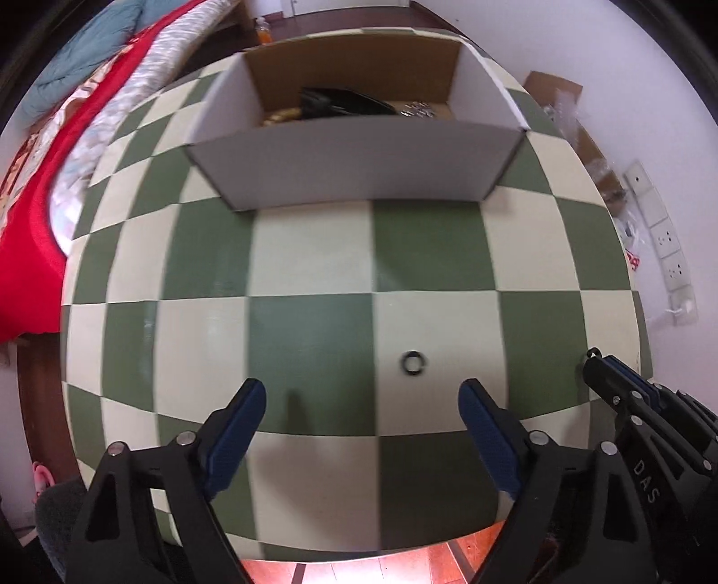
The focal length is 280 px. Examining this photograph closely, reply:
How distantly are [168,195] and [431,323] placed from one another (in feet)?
0.773

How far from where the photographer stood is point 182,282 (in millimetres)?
164

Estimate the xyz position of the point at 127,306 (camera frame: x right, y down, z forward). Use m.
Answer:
(-0.187, 0.002, 0.162)

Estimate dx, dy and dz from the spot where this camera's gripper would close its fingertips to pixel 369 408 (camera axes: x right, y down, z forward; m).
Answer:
(0.005, 0.022, 0.014)

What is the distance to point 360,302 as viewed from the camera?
0.158 m

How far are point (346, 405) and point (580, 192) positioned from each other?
0.264 m

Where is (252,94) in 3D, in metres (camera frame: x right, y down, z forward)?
(-0.092, -0.177, 0.168)

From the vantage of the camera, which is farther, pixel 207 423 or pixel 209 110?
pixel 209 110

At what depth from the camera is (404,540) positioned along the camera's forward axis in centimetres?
12.3

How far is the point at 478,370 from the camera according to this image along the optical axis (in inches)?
5.77

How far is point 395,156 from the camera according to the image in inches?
5.19

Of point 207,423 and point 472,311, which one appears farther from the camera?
point 472,311

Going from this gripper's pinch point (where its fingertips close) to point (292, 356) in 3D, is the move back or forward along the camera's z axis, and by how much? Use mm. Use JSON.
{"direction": "forward", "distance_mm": 21}

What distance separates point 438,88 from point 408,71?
0.106ft

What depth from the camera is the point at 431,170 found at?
0.143 meters

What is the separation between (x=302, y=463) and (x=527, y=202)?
0.236 metres

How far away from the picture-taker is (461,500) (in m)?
0.128

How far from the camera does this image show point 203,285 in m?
0.163

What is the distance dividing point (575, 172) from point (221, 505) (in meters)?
0.398

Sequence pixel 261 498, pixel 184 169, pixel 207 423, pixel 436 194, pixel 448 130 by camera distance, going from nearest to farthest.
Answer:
pixel 207 423 < pixel 448 130 < pixel 261 498 < pixel 436 194 < pixel 184 169

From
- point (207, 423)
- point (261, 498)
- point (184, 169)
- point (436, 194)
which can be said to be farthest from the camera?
point (184, 169)

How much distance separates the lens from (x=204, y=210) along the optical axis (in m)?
0.177

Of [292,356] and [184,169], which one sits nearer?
[292,356]

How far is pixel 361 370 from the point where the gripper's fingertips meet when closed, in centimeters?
1.9

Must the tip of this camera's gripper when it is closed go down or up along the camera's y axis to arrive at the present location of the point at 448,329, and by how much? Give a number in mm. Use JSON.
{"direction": "up", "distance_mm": 20}

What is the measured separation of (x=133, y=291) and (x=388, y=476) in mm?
227

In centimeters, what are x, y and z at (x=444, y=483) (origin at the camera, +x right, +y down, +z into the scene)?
(4.9, 10.5, 13.2)
